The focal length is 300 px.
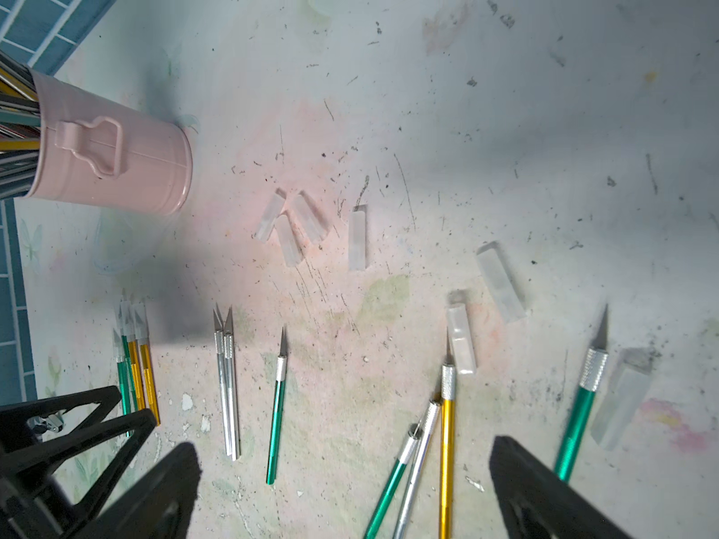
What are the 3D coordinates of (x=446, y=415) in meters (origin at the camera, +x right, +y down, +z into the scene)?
(0.055, 0.088, 0.198)

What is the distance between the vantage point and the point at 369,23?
220 millimetres

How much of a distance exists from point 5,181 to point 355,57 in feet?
0.855

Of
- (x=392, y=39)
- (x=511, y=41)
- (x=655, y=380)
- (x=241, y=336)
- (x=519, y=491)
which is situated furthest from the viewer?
(x=241, y=336)

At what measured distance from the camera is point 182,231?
1.041 ft

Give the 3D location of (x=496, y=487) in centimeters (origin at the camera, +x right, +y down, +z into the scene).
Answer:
(4.1, 6.1, 9.3)

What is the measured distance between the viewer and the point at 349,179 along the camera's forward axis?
0.755ft

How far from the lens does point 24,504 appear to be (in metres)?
0.140

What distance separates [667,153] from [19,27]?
2.358 ft

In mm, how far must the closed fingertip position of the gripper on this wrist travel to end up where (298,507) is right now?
227

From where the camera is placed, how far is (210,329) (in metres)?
0.303

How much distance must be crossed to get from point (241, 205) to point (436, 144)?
17.8 cm

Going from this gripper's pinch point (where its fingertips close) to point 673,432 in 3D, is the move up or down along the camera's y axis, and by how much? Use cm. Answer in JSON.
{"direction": "down", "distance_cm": 2.1}

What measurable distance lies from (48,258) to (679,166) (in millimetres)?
752

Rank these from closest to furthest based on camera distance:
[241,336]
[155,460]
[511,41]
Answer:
[511,41] < [241,336] < [155,460]

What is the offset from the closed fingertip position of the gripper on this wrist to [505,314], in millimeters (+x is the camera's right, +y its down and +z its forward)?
(89, -30, 85)

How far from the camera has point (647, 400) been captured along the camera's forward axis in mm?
162

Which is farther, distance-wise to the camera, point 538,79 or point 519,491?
point 538,79

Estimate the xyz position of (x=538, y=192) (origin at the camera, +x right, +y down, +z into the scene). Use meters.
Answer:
(0.099, -0.040, 0.180)

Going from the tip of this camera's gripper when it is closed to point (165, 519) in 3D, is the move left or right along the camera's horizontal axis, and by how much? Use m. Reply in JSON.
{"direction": "left", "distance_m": 0.044}

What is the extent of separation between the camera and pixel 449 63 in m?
0.199

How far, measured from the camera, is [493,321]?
0.191 metres

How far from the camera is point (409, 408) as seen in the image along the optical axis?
8.44 inches

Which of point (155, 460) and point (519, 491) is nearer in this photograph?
point (519, 491)

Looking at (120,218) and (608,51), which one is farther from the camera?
(120,218)

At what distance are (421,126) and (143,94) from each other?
1.107 ft

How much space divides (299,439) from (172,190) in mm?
257
